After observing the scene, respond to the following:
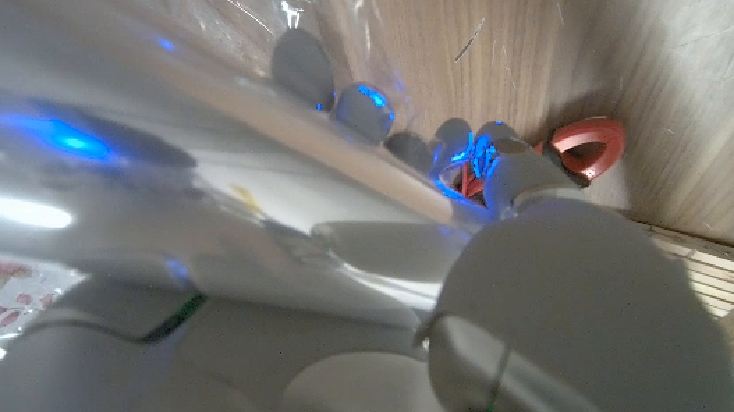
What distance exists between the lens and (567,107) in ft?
0.812

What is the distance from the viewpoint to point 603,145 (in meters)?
0.235

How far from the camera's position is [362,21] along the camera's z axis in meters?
0.289

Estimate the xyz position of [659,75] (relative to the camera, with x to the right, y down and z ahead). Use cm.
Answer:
(18.3, -7.5, 20.5)

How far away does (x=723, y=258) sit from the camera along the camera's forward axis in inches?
9.98

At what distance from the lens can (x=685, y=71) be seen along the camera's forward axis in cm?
19.8

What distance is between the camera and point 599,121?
0.229 metres

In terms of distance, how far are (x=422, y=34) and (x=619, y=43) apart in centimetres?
13.4

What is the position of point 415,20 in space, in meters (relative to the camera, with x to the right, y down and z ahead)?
(0.039, -0.140, 0.262)

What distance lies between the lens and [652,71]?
0.674ft

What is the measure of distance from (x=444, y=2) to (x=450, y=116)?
0.311ft

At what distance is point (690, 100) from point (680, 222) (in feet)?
0.341

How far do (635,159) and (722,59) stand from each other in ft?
0.244

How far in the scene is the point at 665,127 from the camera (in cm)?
22.2

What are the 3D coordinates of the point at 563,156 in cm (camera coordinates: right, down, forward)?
(15.6, -3.6, 25.5)

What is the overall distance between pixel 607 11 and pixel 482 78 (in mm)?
86

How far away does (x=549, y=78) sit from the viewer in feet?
0.788
